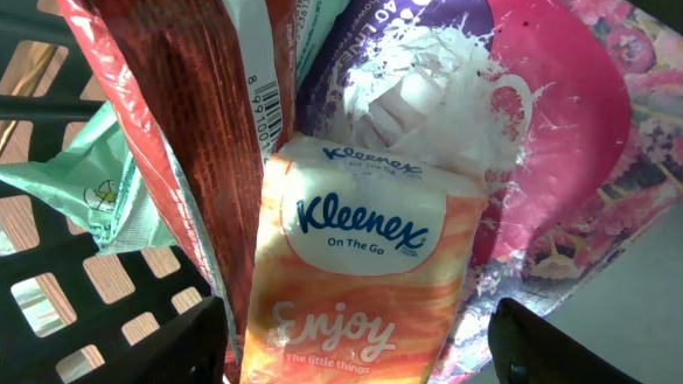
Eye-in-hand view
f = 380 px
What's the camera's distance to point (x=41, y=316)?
13.6 cm
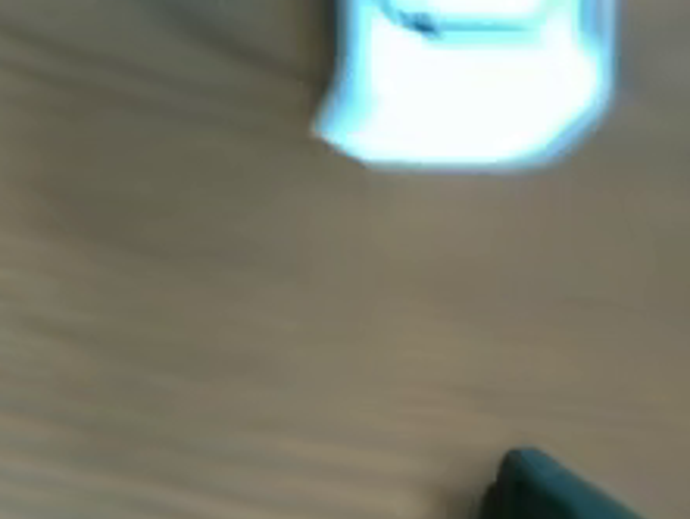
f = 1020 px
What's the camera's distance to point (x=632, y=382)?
44.6 cm
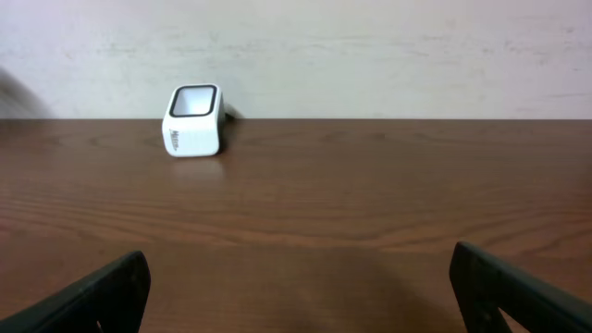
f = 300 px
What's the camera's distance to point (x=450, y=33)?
50.6 cm
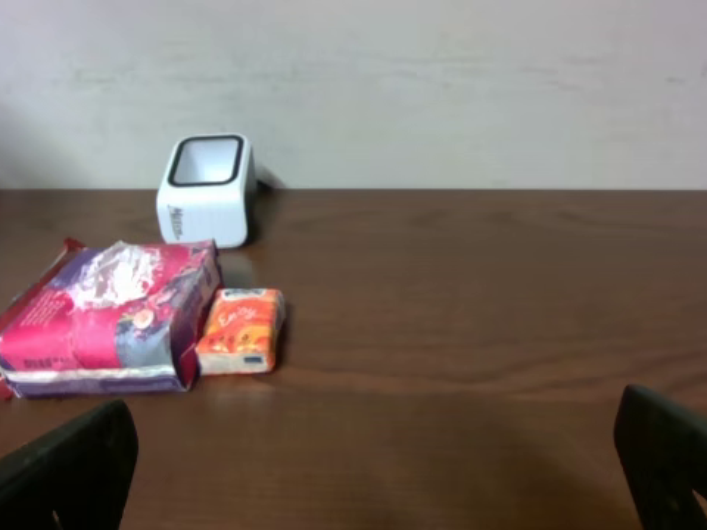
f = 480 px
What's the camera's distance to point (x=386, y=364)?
34.2 cm
